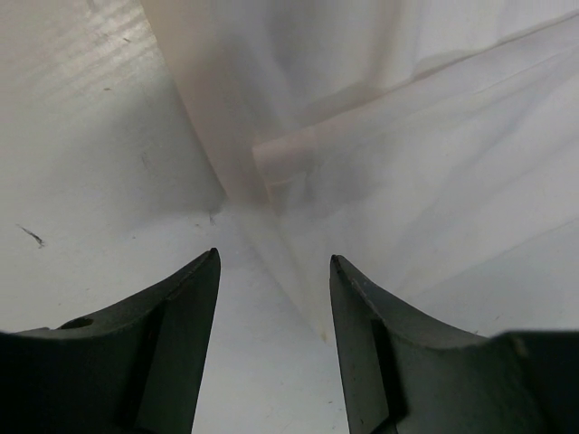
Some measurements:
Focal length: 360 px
Question: Identify the one closer to the camera: point (47, 231) or point (489, 202). Answer in a sentence.
Answer: Out of point (47, 231) and point (489, 202), closest to the camera is point (47, 231).

Question: Along the viewing direction, how far away is point (457, 69)? Round it. Tell me briefly.
Answer: Point (457, 69) is at a depth of 16 cm.

Question: Find the distance between the shirt near (434, 181) and the camera. Round it. Answer in a sentence.
Answer: The range from the camera to the shirt near (434, 181) is 19 cm.

Question: Estimate the distance between the camera and point (234, 96). Round it. Tell me briefly.
Answer: The depth of point (234, 96) is 15 cm.

Question: Tell which is farther away: point (229, 188) or point (56, 52). Answer in a sentence.
Answer: In terms of distance to the camera, between point (229, 188) and point (56, 52) the larger belongs to point (229, 188).

Question: What depth would a depth sensor at the camera report for point (497, 155)? Round it. Answer in a sentence.
Answer: Seen from the camera, point (497, 155) lies at a depth of 18 cm.

Question: Work out how far point (234, 96) is from the shirt near (434, 181). Round it. Answer in a sentence.
Answer: The distance of point (234, 96) from the shirt near (434, 181) is about 11 cm.

